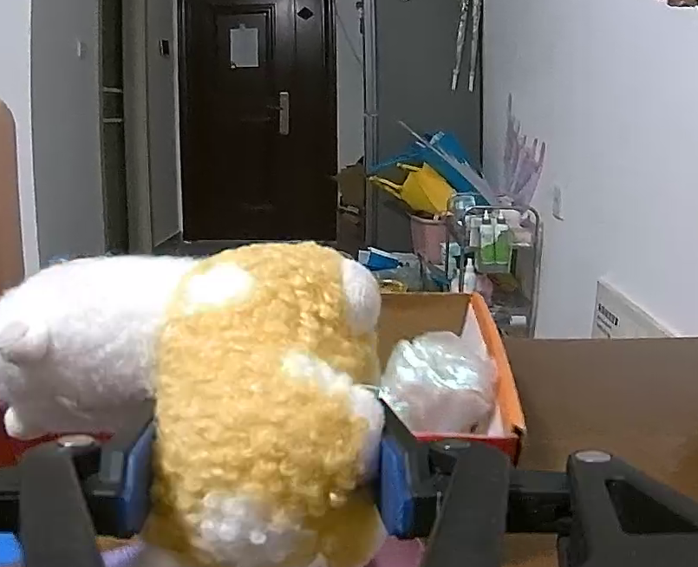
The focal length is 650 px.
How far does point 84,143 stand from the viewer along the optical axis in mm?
3076

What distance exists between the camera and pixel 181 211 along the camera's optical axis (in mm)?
4823

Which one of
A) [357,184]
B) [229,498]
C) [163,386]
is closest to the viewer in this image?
[229,498]

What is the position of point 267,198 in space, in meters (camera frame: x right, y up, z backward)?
(-0.606, 0.632, -4.790)

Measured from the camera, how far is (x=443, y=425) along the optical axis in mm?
298

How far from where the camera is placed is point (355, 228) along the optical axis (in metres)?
4.54

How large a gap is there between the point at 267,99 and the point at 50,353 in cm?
469.6

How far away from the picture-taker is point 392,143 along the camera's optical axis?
2932mm

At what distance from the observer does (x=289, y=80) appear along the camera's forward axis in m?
4.57

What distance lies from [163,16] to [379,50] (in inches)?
83.70

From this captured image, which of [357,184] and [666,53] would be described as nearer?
[666,53]

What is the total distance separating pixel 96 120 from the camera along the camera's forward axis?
323.3 centimetres

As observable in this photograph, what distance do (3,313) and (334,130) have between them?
4.66 metres

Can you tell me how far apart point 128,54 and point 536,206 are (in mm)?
2946

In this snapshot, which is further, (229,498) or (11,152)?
(11,152)

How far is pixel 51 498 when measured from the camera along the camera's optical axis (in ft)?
0.24

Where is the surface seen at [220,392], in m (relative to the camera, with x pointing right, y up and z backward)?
(-0.024, -0.021, -0.120)

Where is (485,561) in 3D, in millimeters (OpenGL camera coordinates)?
(16, -31, -68)

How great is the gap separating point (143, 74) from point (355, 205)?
66.65 inches

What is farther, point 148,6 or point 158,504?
point 148,6

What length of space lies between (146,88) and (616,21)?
3.31 m

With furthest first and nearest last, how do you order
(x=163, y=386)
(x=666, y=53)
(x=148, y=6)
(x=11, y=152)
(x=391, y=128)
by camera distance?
(x=148, y=6)
(x=391, y=128)
(x=666, y=53)
(x=11, y=152)
(x=163, y=386)

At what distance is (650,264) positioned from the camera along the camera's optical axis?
3.867ft
